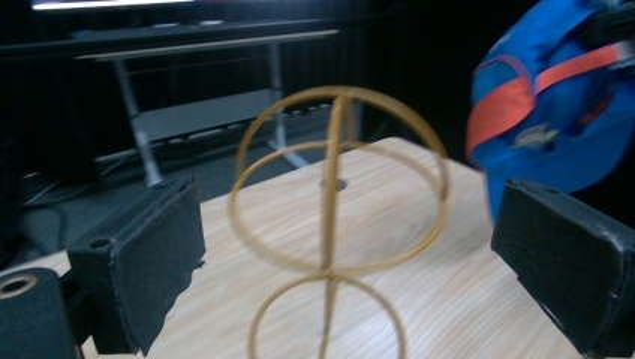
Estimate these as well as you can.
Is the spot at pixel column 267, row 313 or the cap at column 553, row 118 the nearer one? Looks like the cap at column 553, row 118.
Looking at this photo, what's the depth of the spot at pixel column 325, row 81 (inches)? About 103.0 inches from the camera.
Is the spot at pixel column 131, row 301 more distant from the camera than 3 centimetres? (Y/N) Y.
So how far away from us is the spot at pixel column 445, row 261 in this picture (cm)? The camera is 43.1 centimetres from the spot at pixel column 445, row 261.
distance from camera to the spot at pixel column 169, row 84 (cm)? Close to 181.0 centimetres.
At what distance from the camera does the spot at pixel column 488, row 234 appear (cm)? Estimated at 47.7 centimetres.
